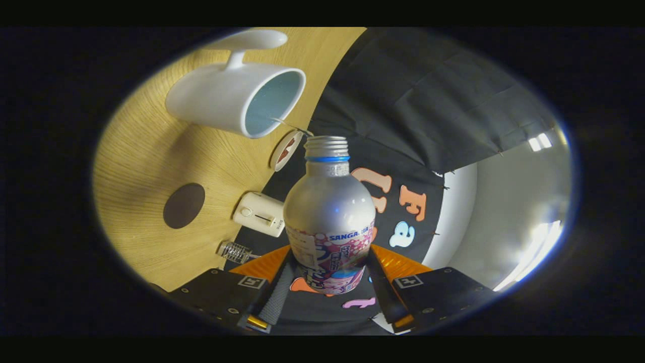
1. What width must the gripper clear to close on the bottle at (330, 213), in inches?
2.4 inches or so.
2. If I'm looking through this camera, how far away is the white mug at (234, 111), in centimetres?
7.8 centimetres, roughly.
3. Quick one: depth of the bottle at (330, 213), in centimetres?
9.3 centimetres from the camera.
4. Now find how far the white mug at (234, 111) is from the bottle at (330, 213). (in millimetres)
~92 millimetres
